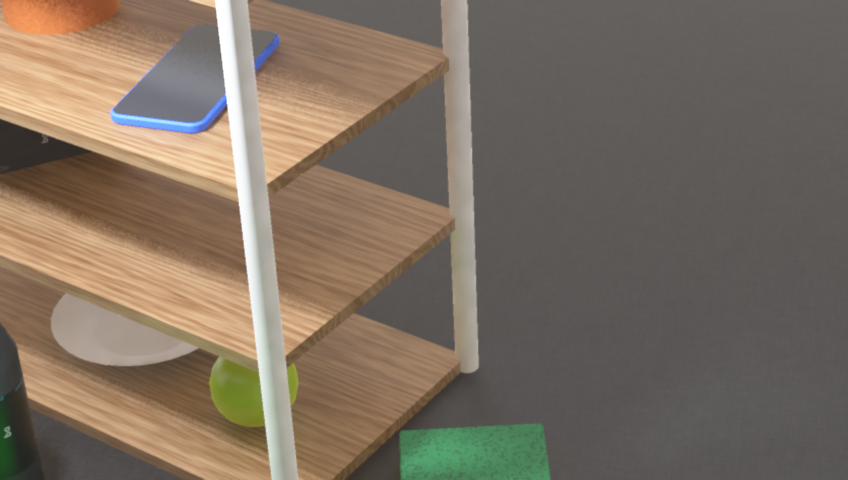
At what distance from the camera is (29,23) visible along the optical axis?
4.547ft

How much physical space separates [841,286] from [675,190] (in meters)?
0.220

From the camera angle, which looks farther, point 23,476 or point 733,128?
point 733,128

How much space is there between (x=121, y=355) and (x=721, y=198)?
2.004 feet

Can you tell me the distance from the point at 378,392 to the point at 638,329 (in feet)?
0.808

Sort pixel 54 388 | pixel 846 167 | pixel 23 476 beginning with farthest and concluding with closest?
1. pixel 846 167
2. pixel 54 388
3. pixel 23 476

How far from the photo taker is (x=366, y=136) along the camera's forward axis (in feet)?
6.045

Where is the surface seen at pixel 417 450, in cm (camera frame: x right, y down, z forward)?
(-0.5, 16.5, 135.6)

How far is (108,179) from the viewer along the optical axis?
147.8 centimetres

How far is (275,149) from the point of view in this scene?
3.984 feet

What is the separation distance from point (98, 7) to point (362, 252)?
0.961ft

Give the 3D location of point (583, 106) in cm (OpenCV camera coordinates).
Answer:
(17.4, -14.5, 187.8)

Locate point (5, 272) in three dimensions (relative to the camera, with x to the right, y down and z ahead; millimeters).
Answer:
(-395, 31, 1628)

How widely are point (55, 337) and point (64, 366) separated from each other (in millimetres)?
26

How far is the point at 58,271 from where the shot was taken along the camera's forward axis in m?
1.360

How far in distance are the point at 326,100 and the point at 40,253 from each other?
284 mm

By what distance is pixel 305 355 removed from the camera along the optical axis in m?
1.497

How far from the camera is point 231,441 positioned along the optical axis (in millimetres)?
1403

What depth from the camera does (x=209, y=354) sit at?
4.936 feet

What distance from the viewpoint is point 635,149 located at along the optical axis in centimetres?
179.5

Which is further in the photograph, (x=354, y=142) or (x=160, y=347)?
(x=354, y=142)

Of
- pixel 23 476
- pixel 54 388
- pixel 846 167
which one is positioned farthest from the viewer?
pixel 846 167

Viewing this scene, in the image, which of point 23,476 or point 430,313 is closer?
point 23,476
